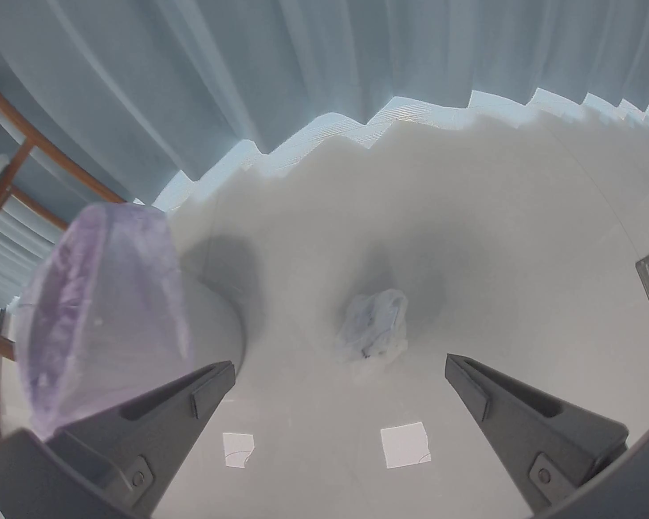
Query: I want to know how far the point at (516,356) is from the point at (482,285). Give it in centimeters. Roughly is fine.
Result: 10 cm
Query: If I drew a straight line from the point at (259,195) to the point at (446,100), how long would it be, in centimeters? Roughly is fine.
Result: 45 cm
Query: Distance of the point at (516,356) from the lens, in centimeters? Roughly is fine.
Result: 22 cm
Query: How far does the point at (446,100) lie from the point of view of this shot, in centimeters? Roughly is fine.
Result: 39 cm
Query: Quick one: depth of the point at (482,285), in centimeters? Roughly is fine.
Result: 27 cm
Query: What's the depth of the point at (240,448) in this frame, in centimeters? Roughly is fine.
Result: 27 cm
